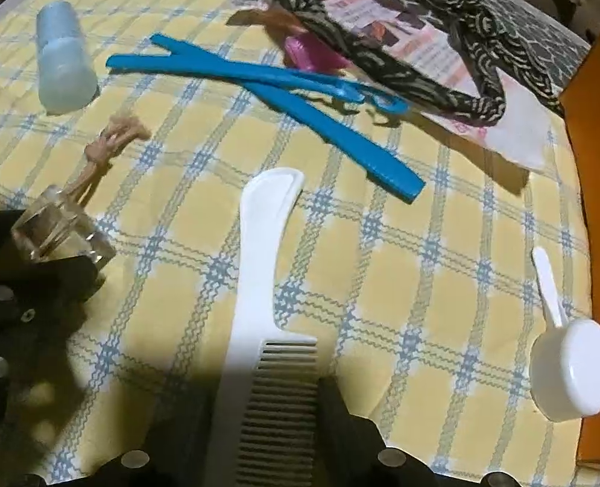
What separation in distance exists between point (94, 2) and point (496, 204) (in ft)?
0.939

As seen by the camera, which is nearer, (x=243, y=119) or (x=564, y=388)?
(x=564, y=388)

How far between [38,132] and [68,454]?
0.457ft

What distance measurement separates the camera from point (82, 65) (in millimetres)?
146

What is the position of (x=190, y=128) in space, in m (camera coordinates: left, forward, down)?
(0.047, 0.152, -0.051)

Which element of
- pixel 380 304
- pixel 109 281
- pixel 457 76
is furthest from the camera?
pixel 457 76

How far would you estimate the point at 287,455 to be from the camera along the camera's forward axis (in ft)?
0.339

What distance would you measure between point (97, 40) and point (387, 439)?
248 mm

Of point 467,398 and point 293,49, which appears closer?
point 467,398

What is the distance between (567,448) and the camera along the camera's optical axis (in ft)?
0.415

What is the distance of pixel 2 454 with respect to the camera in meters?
0.080

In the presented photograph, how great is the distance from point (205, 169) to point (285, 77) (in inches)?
2.55

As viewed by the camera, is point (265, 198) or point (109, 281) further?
point (265, 198)

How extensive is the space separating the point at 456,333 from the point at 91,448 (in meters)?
0.141

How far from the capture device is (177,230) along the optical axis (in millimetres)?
130

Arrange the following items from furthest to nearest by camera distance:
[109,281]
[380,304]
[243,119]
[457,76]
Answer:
[457,76]
[243,119]
[380,304]
[109,281]

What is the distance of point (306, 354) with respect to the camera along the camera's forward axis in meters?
0.120

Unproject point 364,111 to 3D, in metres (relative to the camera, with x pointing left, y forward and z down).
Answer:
(-0.034, 0.183, -0.068)

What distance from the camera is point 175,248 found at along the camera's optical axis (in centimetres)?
12.7

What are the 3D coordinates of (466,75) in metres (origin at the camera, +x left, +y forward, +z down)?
(-0.120, 0.228, -0.122)

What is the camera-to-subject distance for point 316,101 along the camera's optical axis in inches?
6.97

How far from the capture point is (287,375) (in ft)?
0.378

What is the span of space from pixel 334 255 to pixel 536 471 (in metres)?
0.138
